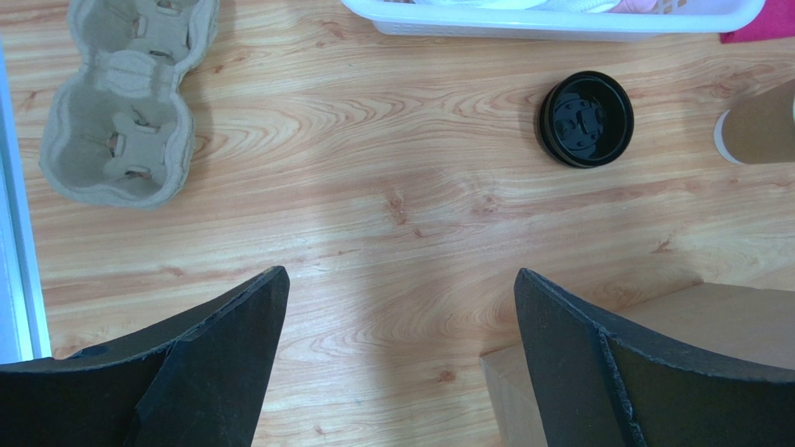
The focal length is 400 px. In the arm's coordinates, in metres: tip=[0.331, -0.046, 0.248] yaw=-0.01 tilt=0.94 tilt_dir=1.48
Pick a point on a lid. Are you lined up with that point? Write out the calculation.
Lid: pixel (586, 119)
Spot straight below the gripper: (375, 260)
Offset right in the image ~ 0.201 m
Offset up in the image ~ 0.140 m
Image right, in the arm's axes = (cos(yaw), sin(yaw)) = (cos(-0.01), sin(-0.01)) = (1.000, -0.010)
Image up, in the arm's axes = (-sin(yaw), cos(yaw)) = (0.010, 1.000)
Move = offset right * image right + offset up * image up = 0.201 * (1.000, -0.010) + 0.140 * (0.010, 1.000) = (0.202, 0.138) m
New position = tip + move = (0.331, -0.046) + (0.202, 0.138) = (0.533, 0.092) m
Distance to move = sqrt(0.202**2 + 0.138**2) = 0.245 m
Lined up (within 0.02 m)? 0.245 >= 0.02, so no
